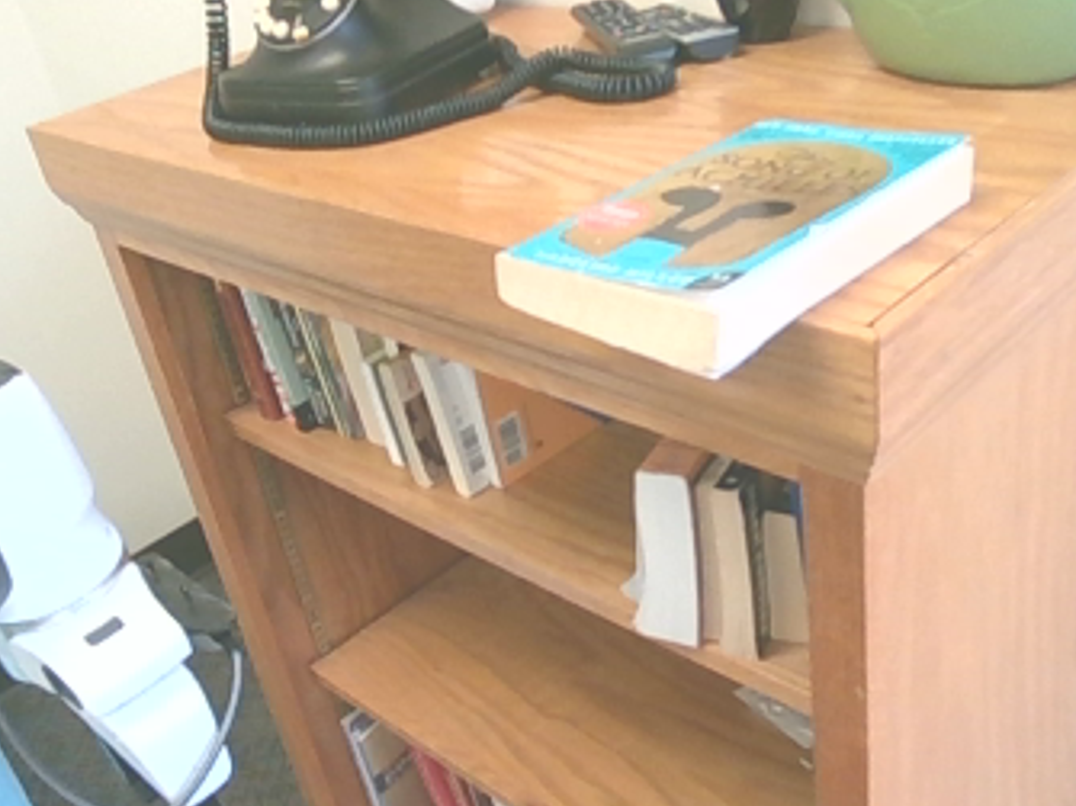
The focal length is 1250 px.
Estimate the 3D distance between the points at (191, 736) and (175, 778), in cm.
2.4
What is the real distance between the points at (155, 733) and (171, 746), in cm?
1.2
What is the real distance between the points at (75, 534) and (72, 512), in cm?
1.4
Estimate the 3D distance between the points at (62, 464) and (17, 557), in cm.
5.2
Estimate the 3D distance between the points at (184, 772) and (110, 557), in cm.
12.4
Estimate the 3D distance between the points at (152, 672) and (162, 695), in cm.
1.8
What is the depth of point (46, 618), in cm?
66.3
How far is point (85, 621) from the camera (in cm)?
67.3
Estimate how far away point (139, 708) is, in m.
0.666
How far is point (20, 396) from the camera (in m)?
0.627
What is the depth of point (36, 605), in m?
0.659
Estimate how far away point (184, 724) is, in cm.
67.5
